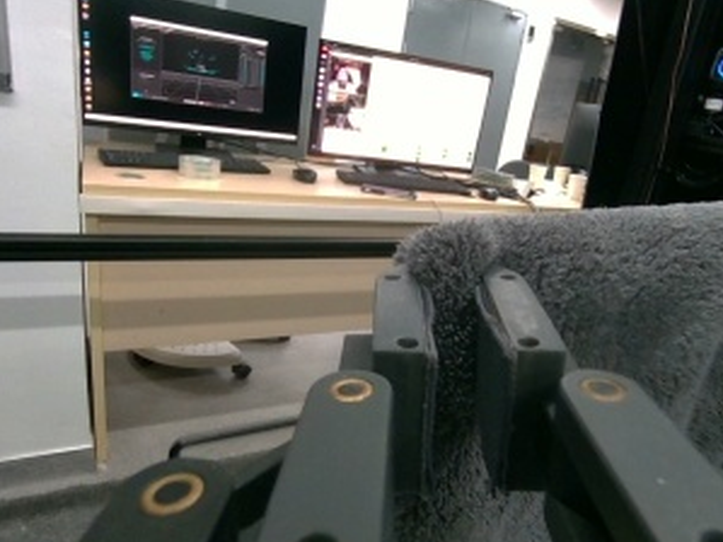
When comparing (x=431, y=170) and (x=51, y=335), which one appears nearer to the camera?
(x=51, y=335)

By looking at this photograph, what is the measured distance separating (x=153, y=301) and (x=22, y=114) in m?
0.488

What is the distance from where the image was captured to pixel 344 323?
159.5 cm

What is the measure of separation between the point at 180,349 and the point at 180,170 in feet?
2.246

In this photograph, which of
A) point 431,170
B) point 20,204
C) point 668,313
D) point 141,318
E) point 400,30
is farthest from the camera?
point 400,30

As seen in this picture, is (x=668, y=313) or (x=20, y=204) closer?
(x=668, y=313)

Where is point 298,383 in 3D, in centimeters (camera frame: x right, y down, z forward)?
(-22.1, 40.1, 188.2)

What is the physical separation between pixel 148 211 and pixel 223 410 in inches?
29.56

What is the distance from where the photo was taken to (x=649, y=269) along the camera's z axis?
11.6 centimetres

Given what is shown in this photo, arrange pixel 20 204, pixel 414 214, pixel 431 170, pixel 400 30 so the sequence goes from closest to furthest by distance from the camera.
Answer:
pixel 20 204 < pixel 414 214 < pixel 431 170 < pixel 400 30

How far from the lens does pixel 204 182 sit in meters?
1.340

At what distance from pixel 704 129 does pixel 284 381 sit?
152.4 centimetres

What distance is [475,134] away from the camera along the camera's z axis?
1879mm

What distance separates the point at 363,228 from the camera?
1439 millimetres

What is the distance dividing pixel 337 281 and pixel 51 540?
0.898m

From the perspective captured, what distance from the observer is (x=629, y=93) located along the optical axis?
1345 millimetres

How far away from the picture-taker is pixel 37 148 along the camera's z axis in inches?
42.42

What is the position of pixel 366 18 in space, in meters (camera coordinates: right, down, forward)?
(0.044, -1.974, 4.122)

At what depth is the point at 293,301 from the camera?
4.908 feet

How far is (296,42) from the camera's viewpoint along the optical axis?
162.9cm

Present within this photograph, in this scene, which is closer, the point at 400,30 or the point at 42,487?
the point at 42,487

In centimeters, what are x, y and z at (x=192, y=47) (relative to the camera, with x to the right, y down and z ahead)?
(-47.5, -63.1, 151.4)

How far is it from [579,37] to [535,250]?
5849mm
